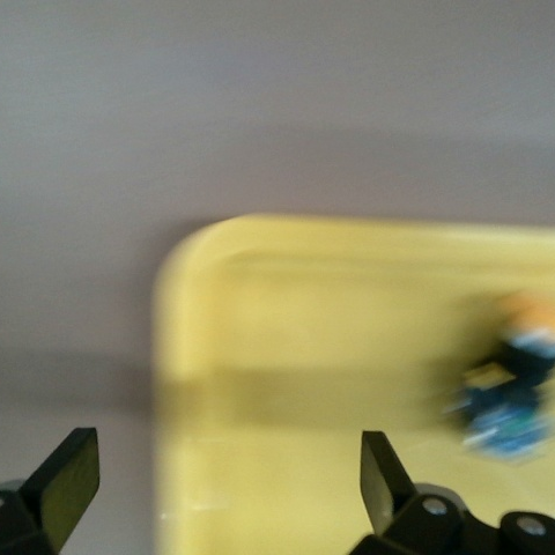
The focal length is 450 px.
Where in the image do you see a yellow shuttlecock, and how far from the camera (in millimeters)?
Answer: I don't see any yellow shuttlecock in this image.
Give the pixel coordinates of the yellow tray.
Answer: (330, 324)
